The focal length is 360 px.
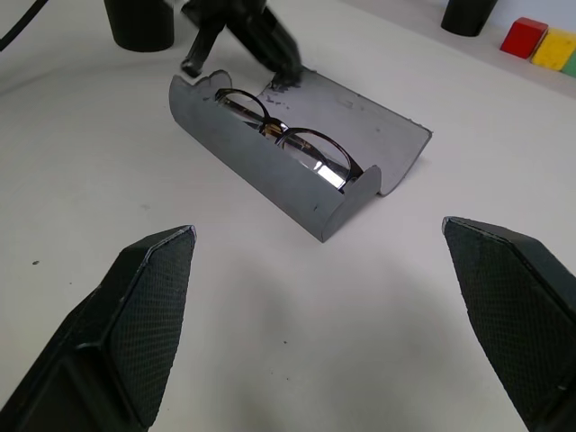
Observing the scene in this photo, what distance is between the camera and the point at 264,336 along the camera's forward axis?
0.540ft

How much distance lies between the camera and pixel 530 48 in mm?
505

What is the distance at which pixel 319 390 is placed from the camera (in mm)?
151

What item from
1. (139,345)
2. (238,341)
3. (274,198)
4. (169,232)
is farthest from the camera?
(274,198)

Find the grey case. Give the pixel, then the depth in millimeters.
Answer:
(271, 175), 227 millimeters

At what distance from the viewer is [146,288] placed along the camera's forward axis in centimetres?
6.9

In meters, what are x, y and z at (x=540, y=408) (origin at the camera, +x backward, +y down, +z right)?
(-0.064, 0.034, 0.045)

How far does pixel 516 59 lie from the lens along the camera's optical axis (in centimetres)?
50.6

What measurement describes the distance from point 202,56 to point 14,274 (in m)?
0.206

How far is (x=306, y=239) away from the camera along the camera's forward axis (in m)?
0.213

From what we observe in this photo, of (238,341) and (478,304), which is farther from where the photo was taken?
(238,341)

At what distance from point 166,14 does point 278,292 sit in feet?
1.027

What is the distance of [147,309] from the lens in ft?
0.226

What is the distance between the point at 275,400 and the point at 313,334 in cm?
3.5

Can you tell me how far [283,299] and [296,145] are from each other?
106 millimetres

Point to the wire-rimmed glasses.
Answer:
[283, 136]

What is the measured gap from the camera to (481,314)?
0.083 meters

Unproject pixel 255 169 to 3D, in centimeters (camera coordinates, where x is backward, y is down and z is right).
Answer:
(-23.4, -3.0, -2.0)

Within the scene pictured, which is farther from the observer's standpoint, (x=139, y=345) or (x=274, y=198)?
(x=274, y=198)
